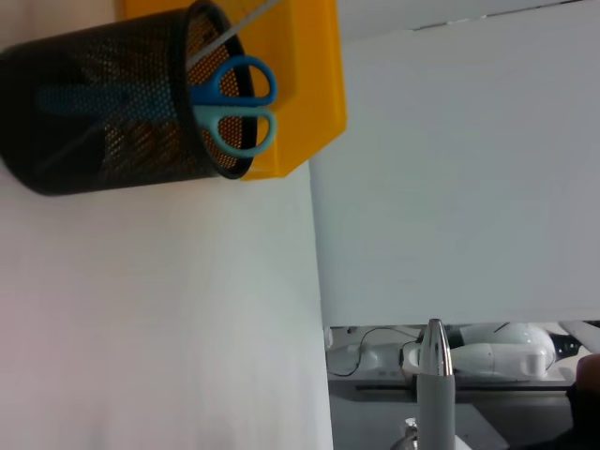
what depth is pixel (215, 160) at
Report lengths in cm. It's about 25.7 cm away.
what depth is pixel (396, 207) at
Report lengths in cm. It's about 78.7 cm away.
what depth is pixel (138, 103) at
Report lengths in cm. It's about 24.8 cm away.
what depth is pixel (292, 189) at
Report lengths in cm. It's about 71.2 cm away.
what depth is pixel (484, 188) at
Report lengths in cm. It's about 75.2 cm away.
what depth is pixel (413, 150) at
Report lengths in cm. It's about 77.9 cm away.
